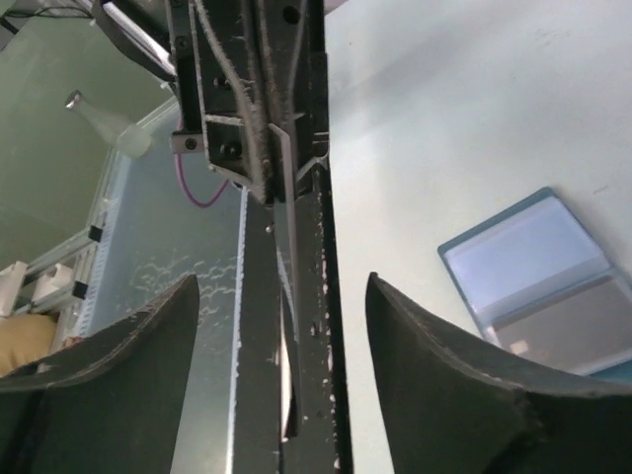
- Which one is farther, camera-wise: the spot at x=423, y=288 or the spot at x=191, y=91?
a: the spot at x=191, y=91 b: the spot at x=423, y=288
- b
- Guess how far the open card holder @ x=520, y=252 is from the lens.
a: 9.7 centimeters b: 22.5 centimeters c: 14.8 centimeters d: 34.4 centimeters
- d
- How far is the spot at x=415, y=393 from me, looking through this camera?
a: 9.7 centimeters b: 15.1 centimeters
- a
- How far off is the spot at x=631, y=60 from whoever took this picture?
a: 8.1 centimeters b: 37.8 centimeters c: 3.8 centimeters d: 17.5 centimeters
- b
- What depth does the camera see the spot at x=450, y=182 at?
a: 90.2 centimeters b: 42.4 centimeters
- b
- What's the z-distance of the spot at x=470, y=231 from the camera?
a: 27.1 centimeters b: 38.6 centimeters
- b
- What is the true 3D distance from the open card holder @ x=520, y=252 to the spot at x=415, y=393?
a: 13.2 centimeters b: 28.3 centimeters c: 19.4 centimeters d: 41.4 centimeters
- b
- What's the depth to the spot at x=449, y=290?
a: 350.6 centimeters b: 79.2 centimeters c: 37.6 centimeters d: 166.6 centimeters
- c
